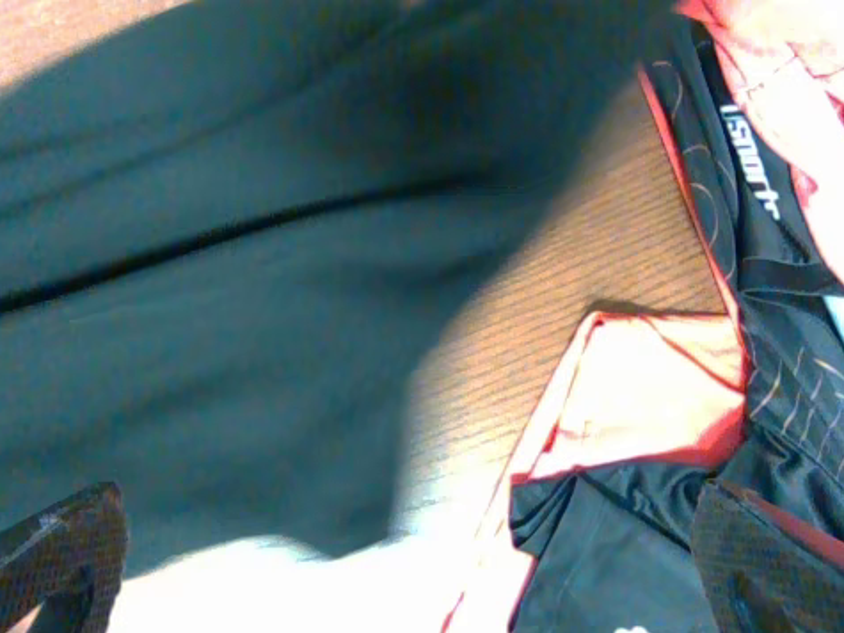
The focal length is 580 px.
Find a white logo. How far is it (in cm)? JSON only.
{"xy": [736, 123], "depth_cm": 26.6}
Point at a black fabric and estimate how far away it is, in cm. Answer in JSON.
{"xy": [164, 276], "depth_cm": 29.8}
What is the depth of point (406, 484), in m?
0.29
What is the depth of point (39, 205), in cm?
30.1
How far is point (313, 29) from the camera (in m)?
0.30
